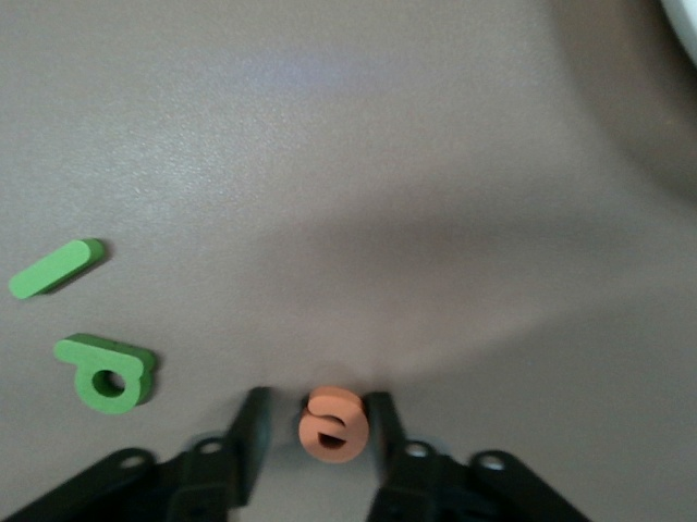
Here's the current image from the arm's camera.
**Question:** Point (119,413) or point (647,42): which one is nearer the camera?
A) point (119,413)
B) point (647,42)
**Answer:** B

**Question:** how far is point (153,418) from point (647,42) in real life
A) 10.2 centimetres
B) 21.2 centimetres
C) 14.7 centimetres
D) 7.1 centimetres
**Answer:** B

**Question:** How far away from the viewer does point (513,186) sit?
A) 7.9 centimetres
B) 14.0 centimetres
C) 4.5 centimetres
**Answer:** B

